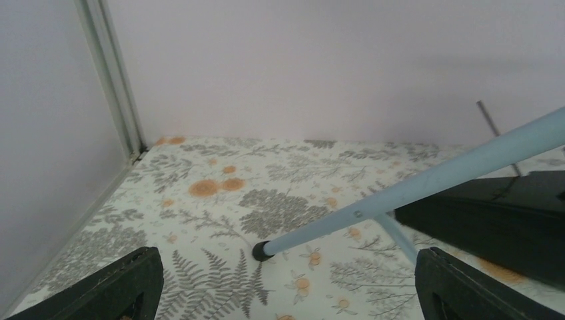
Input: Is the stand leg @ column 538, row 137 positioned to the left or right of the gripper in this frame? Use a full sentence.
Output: To line up with the stand leg @ column 538, row 137, the gripper must shift right.
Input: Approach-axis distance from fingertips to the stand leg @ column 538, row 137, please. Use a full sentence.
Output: Along the gripper's pointing direction, the stand leg @ column 538, row 137 lies ahead of the fingertips by 1.4 in.
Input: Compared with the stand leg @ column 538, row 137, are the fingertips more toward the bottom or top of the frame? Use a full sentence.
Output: The fingertips are closer to the bottom edge than the stand leg @ column 538, row 137.
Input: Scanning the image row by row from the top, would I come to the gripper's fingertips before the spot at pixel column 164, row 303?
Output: Yes.
